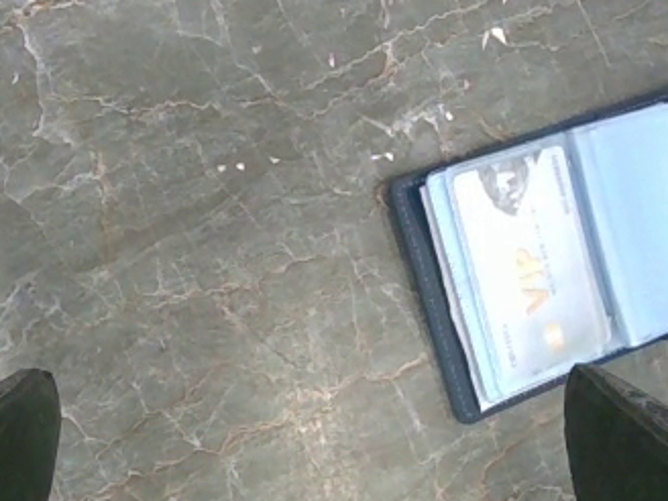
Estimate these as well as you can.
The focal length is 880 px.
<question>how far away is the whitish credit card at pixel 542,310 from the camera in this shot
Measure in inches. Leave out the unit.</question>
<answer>14.2</answer>
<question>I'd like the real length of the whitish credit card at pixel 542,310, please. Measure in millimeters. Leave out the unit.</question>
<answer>92</answer>
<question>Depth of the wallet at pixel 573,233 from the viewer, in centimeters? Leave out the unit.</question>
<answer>36.5</answer>
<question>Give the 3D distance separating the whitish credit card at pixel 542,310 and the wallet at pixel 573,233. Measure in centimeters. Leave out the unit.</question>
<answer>3.5</answer>
